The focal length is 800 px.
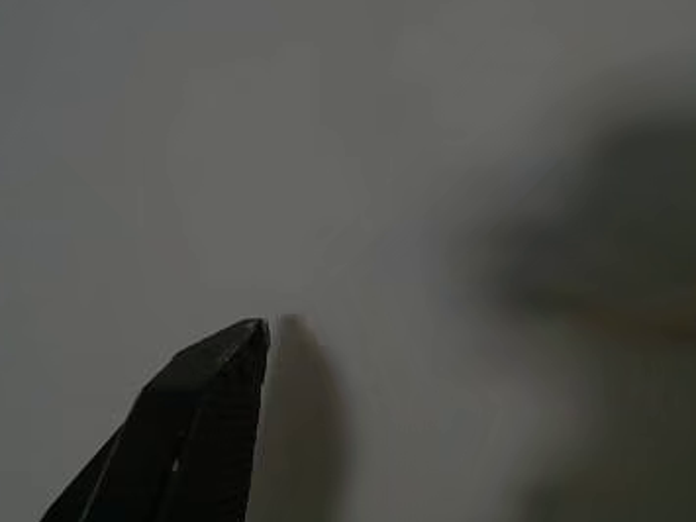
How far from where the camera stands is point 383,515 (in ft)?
0.34

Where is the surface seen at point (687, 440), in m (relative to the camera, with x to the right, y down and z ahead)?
(0.042, 0.022, 0.094)

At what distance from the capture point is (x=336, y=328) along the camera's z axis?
4.50 inches

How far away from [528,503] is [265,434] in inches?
1.51

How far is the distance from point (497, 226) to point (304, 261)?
0.03m

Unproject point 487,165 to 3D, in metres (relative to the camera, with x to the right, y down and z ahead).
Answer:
(0.020, -0.013, 0.111)

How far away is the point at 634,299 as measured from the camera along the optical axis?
0.10 meters

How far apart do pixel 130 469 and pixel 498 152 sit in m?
0.06

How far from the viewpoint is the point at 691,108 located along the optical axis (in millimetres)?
101

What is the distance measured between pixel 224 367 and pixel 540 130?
0.05 metres

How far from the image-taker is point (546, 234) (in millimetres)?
106

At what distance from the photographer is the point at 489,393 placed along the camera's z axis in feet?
0.34

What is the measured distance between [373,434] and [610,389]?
32 millimetres

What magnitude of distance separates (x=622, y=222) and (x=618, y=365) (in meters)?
0.02

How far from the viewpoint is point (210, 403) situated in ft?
0.28

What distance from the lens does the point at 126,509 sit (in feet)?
0.23

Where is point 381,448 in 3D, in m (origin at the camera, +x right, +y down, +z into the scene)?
(0.005, 0.025, 0.108)

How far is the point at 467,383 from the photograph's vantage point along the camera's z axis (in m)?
0.11
